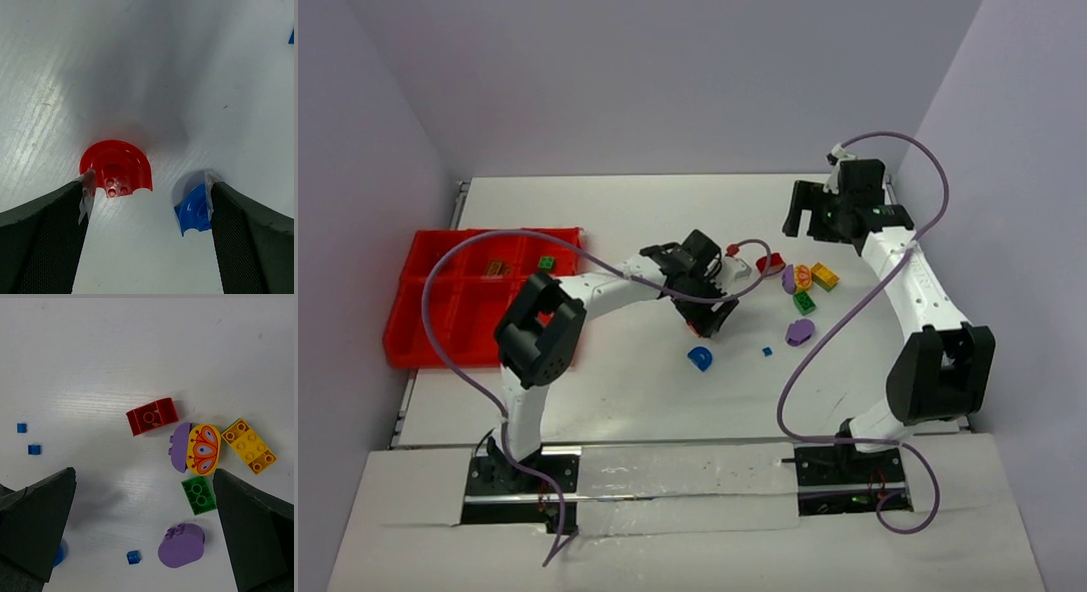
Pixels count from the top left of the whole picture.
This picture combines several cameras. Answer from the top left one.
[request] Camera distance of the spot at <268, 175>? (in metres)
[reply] 0.199 m
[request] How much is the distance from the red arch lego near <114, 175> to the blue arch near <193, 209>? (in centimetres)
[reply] 6.8 cm
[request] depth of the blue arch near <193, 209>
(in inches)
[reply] 7.2 in
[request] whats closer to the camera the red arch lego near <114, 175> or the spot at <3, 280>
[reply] The spot at <3, 280>
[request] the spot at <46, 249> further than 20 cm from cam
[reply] No
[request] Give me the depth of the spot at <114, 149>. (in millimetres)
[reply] 155 mm
